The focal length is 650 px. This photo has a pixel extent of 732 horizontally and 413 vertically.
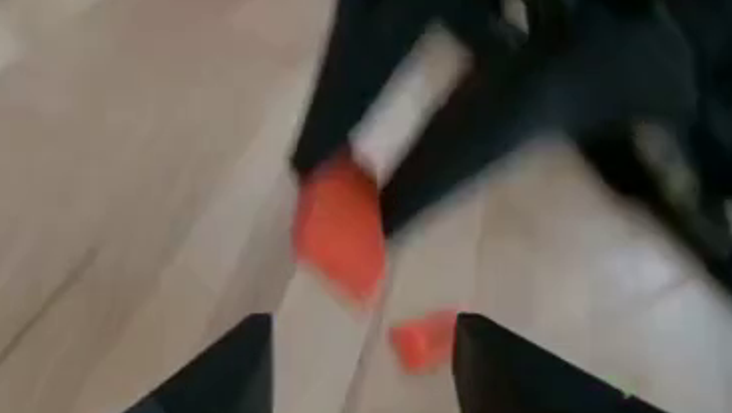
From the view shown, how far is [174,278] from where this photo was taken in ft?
0.761

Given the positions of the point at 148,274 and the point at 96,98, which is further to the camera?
the point at 96,98

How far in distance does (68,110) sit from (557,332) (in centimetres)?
28.3

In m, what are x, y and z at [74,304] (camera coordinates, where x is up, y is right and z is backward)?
(-0.032, -0.095, -0.202)

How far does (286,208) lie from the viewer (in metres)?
0.288

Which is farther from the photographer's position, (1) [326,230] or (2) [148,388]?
(2) [148,388]

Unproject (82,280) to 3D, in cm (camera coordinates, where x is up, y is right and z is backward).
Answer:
(-2.5, -9.5, -20.8)

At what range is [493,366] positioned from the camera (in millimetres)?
89

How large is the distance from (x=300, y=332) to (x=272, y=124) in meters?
0.107

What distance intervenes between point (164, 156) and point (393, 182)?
0.138m

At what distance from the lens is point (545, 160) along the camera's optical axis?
49.0 cm

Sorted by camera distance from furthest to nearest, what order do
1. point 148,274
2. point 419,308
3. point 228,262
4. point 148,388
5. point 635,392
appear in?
point 635,392, point 419,308, point 228,262, point 148,274, point 148,388

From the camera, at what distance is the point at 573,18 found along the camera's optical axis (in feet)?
0.533

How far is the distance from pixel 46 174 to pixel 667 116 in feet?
0.633

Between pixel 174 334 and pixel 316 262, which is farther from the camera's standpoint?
pixel 174 334

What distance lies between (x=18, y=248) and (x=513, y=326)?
250mm

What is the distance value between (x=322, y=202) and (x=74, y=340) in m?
0.114

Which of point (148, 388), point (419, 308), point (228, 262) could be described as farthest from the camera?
point (419, 308)

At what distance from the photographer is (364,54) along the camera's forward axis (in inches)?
5.40

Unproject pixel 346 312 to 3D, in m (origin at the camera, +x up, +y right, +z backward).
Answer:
(-0.046, -0.009, -0.279)

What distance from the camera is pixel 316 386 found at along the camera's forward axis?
9.76 inches

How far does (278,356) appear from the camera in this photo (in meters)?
0.244

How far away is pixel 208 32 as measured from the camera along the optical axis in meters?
0.318
